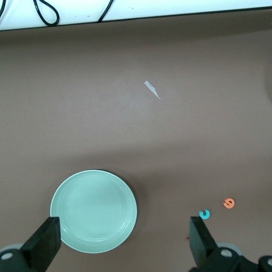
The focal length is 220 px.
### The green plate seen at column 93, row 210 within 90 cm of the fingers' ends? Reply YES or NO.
YES

